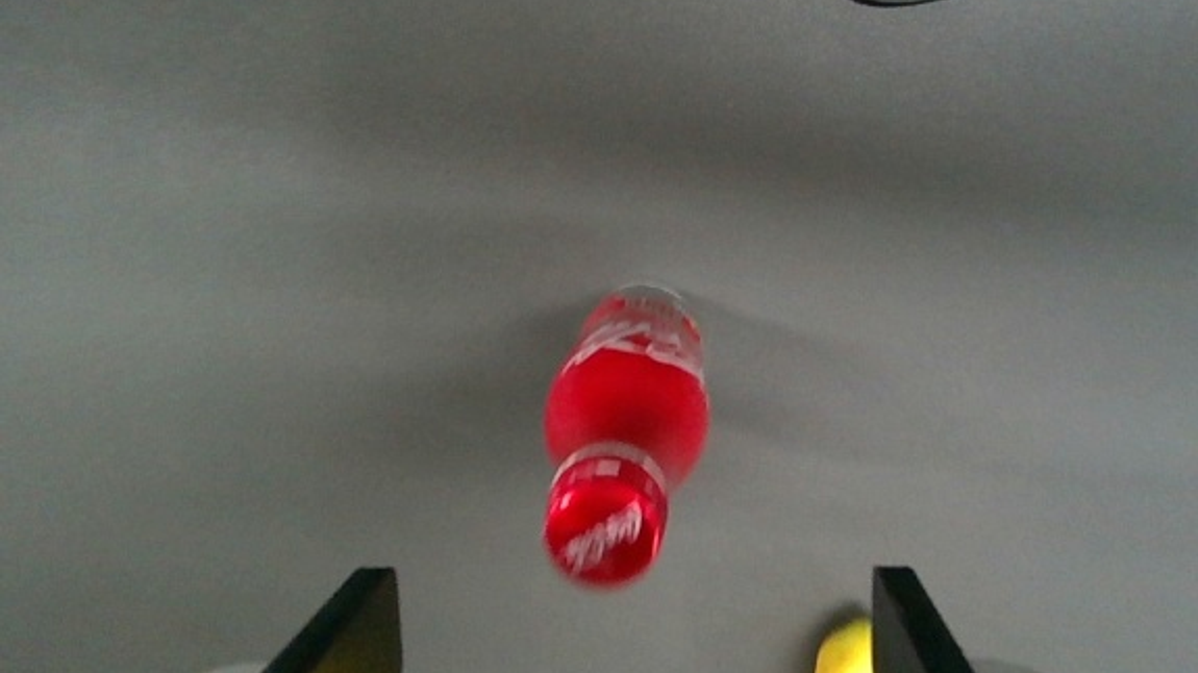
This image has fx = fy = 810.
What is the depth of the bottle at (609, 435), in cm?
23.9
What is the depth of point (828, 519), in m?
0.372
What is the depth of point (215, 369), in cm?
35.9
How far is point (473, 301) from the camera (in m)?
0.353
